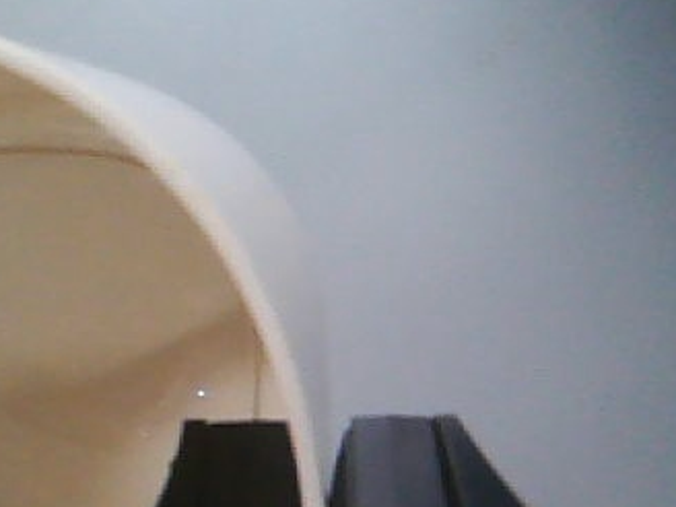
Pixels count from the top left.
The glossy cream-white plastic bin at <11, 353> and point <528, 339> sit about 98.4 centimetres from each other.
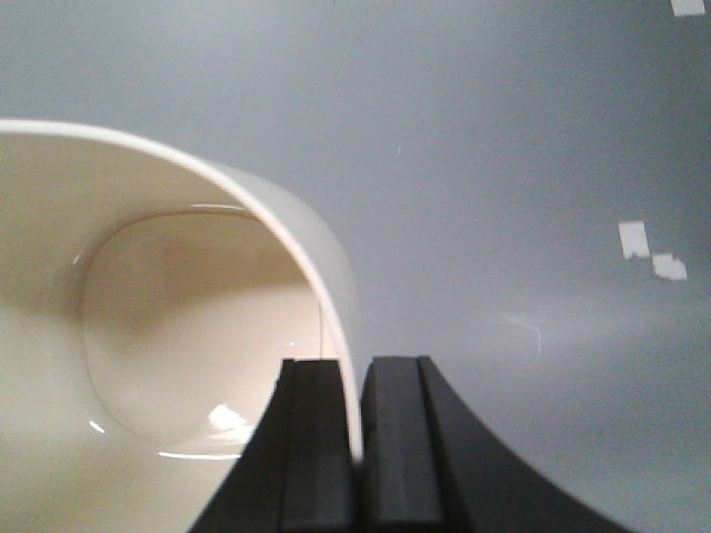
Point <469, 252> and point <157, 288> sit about 98.5 centimetres from each other.
